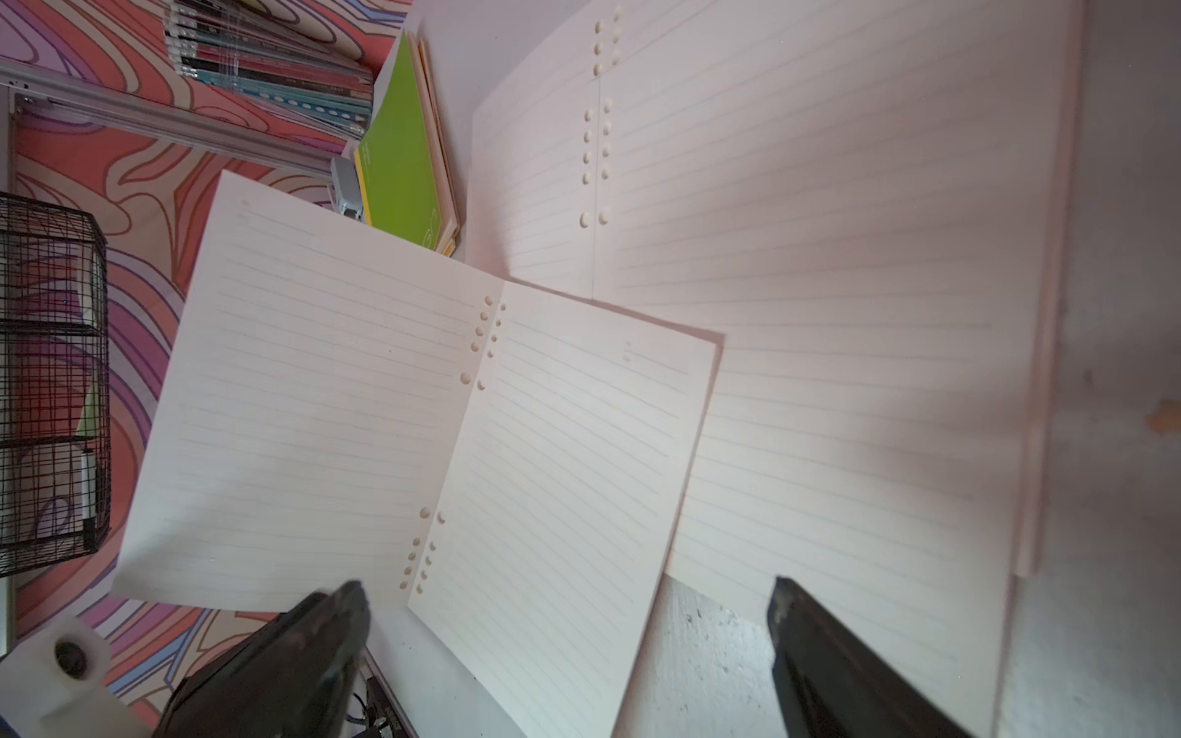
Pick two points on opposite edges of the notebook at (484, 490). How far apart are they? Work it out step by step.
Physical size ≈ 25.5 cm
Endpoints: (166, 380), (665, 553)
Size in pixels = √((665 − 166)² + (553 − 380)²) = 528 px
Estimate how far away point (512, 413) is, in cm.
26.9
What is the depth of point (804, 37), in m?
0.137
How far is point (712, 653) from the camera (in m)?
0.167
